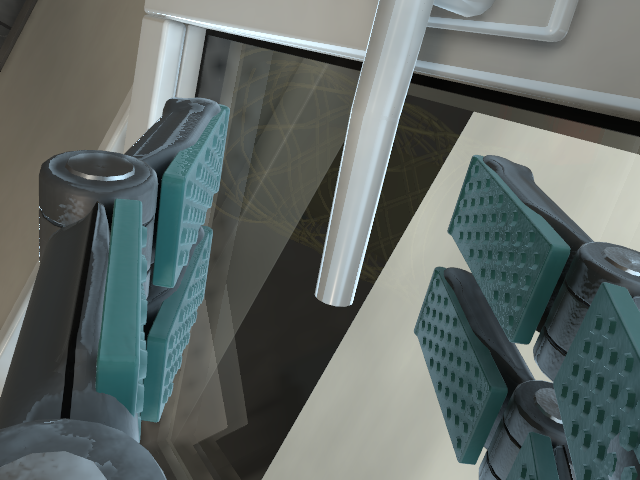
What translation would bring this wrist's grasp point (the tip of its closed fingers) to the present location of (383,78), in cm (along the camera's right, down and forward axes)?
(1.8, -5.7, 6.4)

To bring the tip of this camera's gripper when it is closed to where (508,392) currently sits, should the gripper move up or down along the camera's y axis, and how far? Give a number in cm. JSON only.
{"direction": "down", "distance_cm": 2.5}

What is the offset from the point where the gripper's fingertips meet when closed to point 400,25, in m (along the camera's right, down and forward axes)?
(0.023, -0.073, 0.059)

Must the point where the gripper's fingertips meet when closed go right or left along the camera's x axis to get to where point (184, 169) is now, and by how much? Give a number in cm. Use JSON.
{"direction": "left", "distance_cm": 2.4}

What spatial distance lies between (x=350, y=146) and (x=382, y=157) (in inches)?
0.46

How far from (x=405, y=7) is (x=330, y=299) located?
103 mm

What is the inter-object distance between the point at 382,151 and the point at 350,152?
0.036 feet

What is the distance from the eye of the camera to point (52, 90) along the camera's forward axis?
3.462ft

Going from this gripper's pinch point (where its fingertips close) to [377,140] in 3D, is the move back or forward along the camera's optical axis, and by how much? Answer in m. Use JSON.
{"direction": "forward", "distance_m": 0.070}

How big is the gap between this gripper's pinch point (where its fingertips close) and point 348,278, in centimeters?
8.7

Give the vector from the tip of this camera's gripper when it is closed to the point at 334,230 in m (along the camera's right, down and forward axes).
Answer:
(0.002, -0.008, 0.082)

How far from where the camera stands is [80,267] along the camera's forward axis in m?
0.065

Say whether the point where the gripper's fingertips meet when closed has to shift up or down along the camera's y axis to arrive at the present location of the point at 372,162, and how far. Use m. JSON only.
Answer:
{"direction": "up", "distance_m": 0.031}

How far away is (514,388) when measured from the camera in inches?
4.51

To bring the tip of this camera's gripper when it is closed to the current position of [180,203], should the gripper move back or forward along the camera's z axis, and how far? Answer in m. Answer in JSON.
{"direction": "back", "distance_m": 0.039}

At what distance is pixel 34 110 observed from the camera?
3.590 ft

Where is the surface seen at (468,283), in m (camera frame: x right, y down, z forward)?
(0.035, 0.010, 0.141)

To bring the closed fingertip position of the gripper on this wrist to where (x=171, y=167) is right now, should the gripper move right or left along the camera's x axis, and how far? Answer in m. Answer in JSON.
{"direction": "left", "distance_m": 0.026}

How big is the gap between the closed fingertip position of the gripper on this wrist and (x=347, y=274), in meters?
0.086

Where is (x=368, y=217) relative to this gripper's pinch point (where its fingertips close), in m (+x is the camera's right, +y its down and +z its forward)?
(0.014, -0.013, 0.080)
